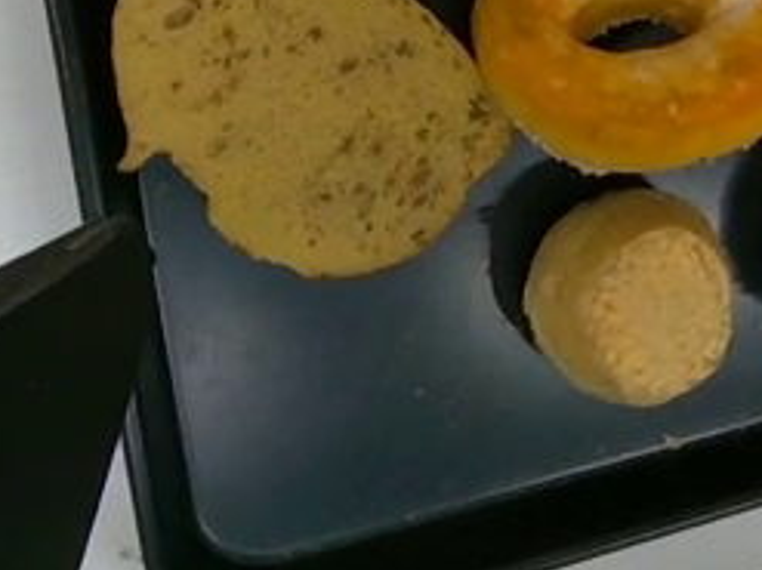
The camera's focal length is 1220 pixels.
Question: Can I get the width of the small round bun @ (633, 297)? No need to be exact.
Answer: 61 millimeters

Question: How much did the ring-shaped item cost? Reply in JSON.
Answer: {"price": null, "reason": "cannot be told from the photo"}

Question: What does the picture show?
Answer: A dark tray holds a flat speckled bread-like piece, an orange-yellow ring like a doughnut or bagel, and a small round tan item, with a dark gripper part at the left.

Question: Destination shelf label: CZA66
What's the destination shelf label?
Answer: CZA66

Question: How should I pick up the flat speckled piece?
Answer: Grip it gently by an edge and lift it slowly so it doesn't bend or tear.

